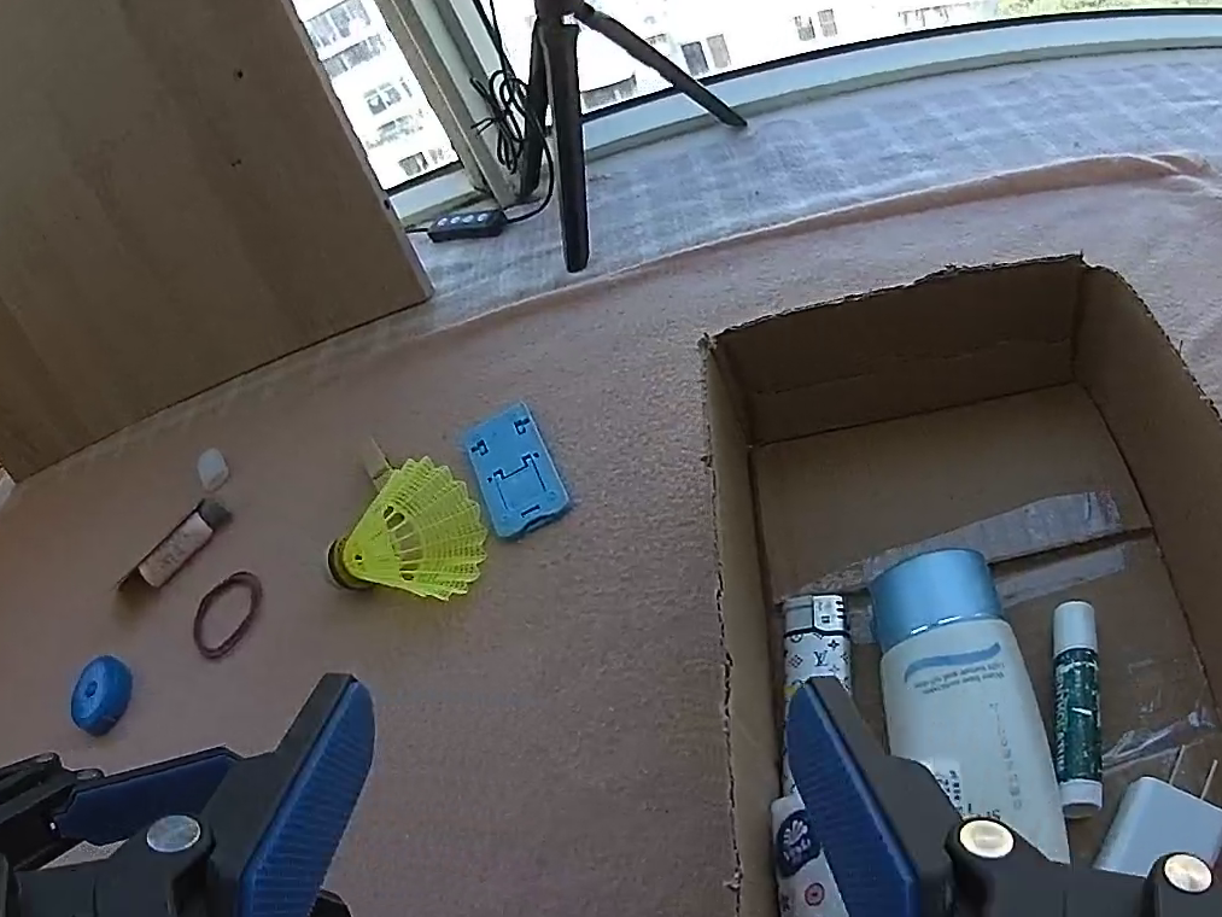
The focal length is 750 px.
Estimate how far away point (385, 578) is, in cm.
31.4
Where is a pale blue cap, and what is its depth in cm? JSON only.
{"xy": [935, 593], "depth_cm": 20.9}
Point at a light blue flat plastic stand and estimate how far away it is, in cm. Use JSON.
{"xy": [516, 471], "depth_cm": 34.9}
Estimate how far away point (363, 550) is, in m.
0.313
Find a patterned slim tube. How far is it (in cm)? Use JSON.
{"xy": [816, 640], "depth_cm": 23.3}
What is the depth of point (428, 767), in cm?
27.4
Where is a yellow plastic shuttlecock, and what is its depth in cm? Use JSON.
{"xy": [420, 533], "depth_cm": 31.3}
